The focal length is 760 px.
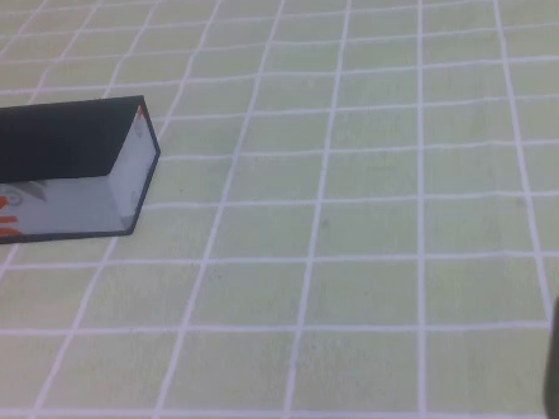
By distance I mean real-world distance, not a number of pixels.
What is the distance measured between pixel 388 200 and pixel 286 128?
8.5cm

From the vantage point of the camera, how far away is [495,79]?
1.409 feet

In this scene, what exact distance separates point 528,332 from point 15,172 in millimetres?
237

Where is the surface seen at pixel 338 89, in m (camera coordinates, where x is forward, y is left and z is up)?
(0.443, -0.034, 0.070)

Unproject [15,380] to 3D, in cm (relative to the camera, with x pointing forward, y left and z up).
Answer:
(31.5, 10.5, -6.8)

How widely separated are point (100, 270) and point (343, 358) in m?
0.127

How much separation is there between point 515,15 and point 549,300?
25.1 cm

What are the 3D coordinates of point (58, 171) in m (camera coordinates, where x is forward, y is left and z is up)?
(0.360, 0.101, 0.017)

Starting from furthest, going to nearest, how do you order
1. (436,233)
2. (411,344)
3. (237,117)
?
(237,117)
(436,233)
(411,344)

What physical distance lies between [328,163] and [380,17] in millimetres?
170

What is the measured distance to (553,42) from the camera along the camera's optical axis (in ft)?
1.480

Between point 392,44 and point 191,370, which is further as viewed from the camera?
point 392,44

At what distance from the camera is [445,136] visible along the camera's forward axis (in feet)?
1.277

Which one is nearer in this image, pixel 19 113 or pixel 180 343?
pixel 180 343

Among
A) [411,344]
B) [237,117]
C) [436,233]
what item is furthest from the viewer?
[237,117]

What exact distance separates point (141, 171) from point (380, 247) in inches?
5.31

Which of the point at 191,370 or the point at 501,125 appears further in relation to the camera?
the point at 501,125

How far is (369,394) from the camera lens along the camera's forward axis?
28.0 cm

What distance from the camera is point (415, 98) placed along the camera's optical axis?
42.4cm

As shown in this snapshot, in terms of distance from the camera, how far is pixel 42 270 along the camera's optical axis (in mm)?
364

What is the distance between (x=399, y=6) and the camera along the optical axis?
52.4cm

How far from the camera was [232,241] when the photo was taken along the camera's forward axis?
357mm

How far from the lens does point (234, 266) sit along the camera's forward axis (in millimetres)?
344
